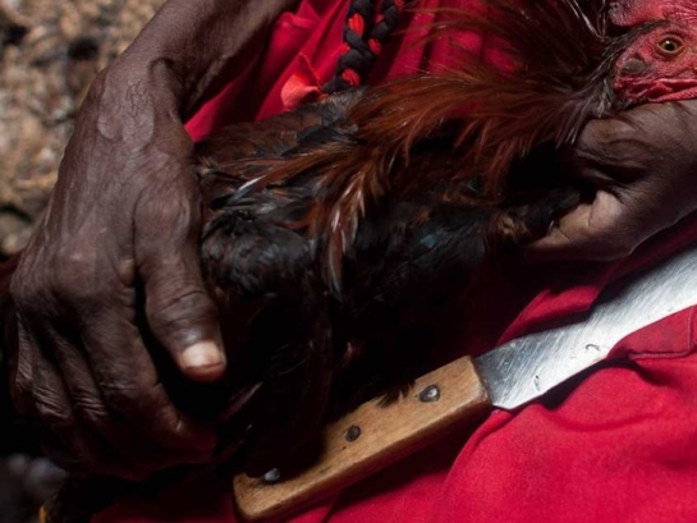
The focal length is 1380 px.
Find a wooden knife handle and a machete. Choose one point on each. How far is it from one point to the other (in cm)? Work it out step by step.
Wooden knife handle: at (370, 441), depth ≈ 57.6 cm
Machete: at (592, 334), depth ≈ 58.5 cm
Gap across the image ≈ 10.3 cm
Depth gap = 58.5 − 57.6 = 0.9 cm
Total distance = √(gap across the image² + depth gap²) = √(10.3² + 0.9²) = 10.3 cm
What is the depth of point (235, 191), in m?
0.577
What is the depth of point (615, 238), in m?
0.573
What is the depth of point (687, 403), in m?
0.548
